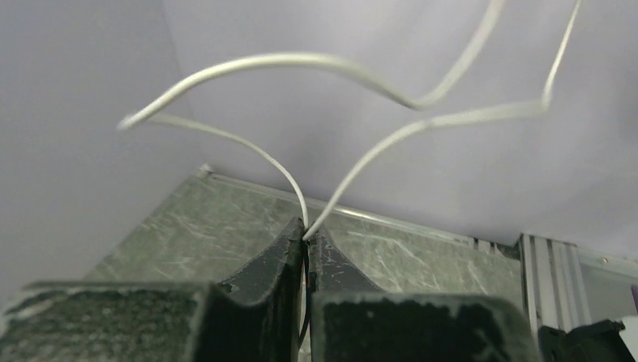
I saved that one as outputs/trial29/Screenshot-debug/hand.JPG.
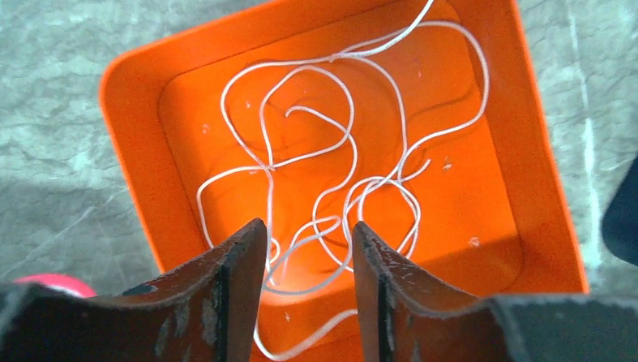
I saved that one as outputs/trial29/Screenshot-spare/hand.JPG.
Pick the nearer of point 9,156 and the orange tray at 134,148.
The orange tray at 134,148, it seems.
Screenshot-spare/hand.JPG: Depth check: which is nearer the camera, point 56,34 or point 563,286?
Closer: point 563,286
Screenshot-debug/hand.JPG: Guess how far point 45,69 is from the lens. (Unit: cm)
That's 48.1 centimetres.
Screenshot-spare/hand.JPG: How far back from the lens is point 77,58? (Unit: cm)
I'd say 20.8 centimetres.
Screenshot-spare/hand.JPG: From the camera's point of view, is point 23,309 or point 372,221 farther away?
I'd go with point 372,221.
